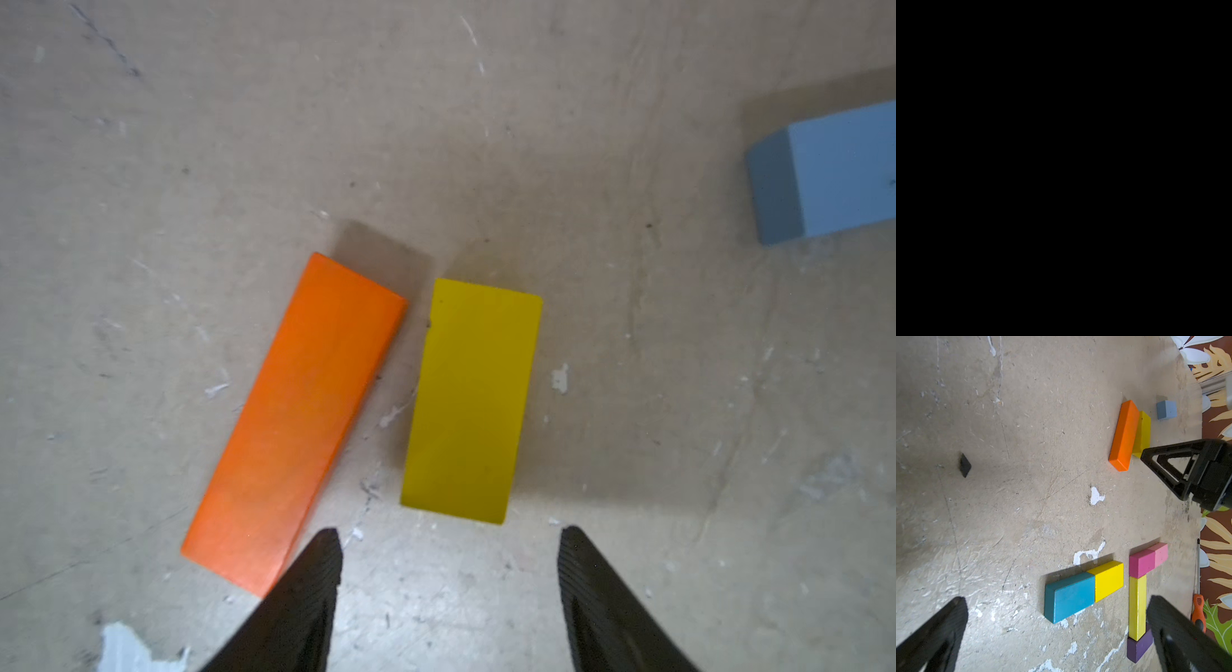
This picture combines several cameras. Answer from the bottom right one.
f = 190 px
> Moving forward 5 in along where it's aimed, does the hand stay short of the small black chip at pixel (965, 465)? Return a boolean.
false
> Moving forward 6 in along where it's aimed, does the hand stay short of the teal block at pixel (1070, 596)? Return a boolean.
false
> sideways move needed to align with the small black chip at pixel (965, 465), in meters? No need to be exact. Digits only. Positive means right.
-0.07
